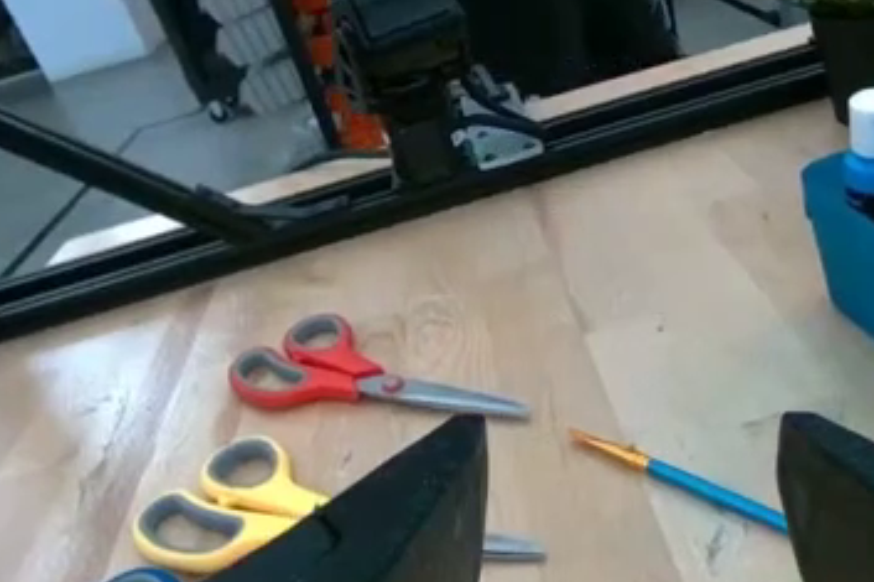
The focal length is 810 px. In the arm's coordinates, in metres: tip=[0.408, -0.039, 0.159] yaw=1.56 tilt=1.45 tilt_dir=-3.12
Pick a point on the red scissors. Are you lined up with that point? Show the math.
Red scissors: at (320, 372)
Going straight down, the gripper lands: below the picture
Offset right in the picture ≈ -0.172 m
Offset up in the picture ≈ 0.274 m
Picture right, in the arm's axes = (cos(yaw), sin(yaw)) = (cos(1.56), sin(1.56)) = (0.011, 1.000)
Picture up, in the arm's axes = (-sin(yaw), cos(yaw)) = (-1.000, 0.011)
Move = offset right * picture right + offset up * picture up = -0.172 * (0.011, 1.000) + 0.274 * (-1.000, 0.011) = (-0.276, -0.169) m
Target = tip + move = (0.408, -0.039) + (-0.276, -0.169) = (0.132, -0.208) m
Length of the move = sqrt((-0.276)^2 + (-0.169)^2) = 0.324 m
Lined up (within 0.02 m)? 0.324 >= 0.02, so no
